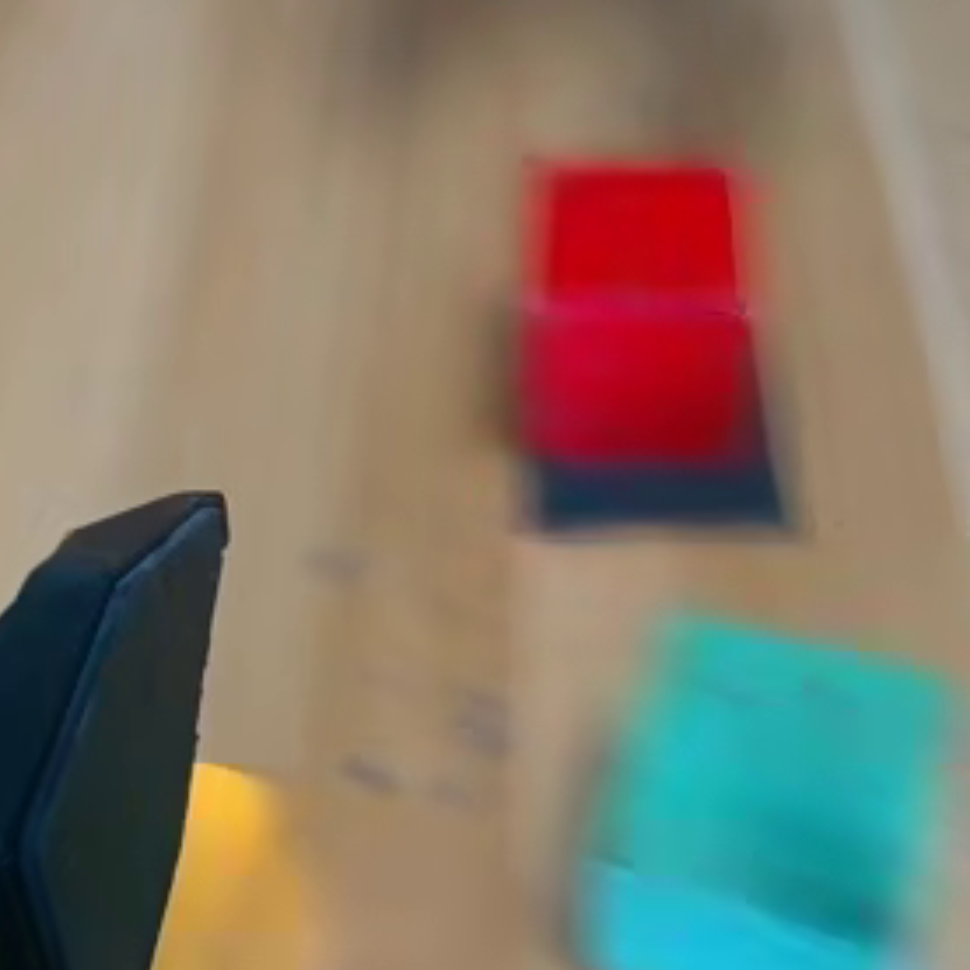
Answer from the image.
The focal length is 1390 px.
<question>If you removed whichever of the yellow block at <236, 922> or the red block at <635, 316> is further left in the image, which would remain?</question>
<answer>the red block</answer>
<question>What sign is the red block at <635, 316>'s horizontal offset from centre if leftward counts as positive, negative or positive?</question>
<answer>negative</answer>
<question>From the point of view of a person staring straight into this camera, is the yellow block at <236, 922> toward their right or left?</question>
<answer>right</answer>
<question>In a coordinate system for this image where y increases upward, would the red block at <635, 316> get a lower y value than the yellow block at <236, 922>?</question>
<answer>no</answer>
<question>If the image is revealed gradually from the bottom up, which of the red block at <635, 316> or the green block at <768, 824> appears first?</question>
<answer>the green block</answer>
